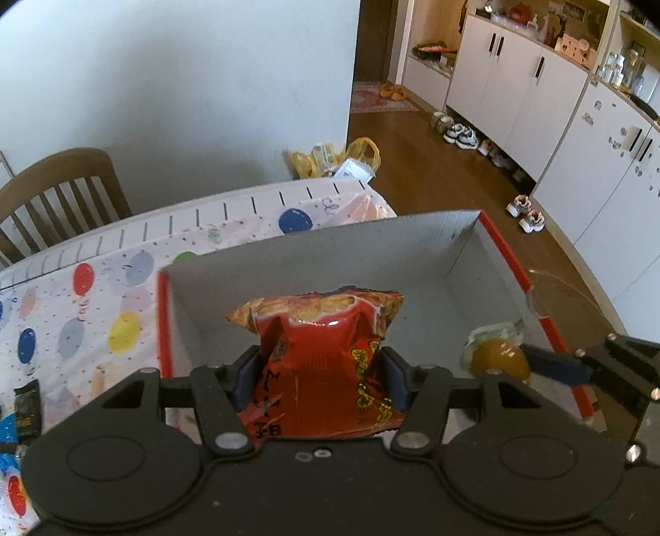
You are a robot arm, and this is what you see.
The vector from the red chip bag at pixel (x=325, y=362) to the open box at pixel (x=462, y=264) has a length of 9 inches.
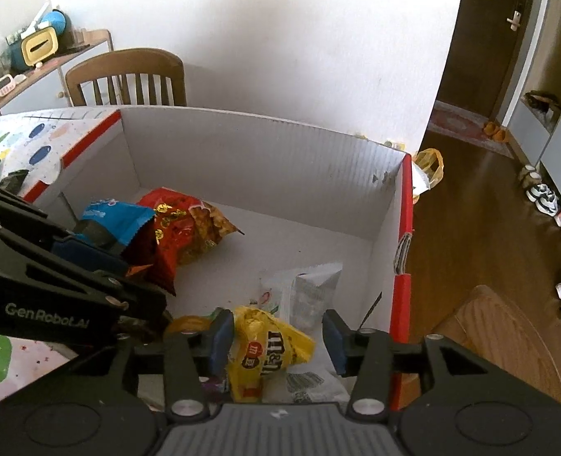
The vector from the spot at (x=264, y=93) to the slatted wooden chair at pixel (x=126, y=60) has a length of 21 inches.
